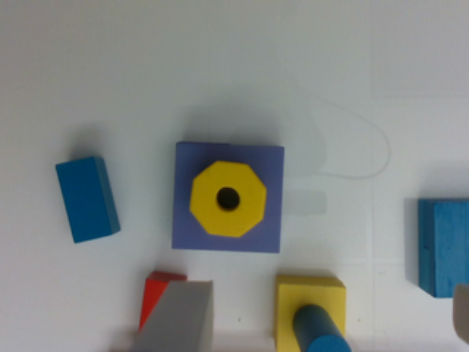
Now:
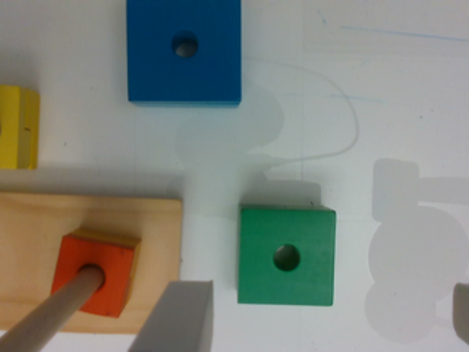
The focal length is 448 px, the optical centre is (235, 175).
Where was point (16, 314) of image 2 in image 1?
out of view
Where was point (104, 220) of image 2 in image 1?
out of view
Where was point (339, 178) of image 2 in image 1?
out of view
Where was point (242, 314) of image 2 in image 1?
out of view
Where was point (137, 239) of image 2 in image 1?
out of view
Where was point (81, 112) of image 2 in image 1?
[371, 294]
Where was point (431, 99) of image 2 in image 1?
out of view
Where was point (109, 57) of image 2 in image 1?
[394, 248]
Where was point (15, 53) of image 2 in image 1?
[317, 246]
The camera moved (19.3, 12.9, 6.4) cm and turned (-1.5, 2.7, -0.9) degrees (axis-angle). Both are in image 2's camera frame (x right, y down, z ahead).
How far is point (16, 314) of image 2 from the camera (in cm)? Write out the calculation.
In image 1: out of view, so can't triangulate
Depth by eye ≈ 28.7 cm
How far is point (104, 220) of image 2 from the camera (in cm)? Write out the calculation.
In image 1: out of view, so can't triangulate
Depth by eye ≈ 28.7 cm
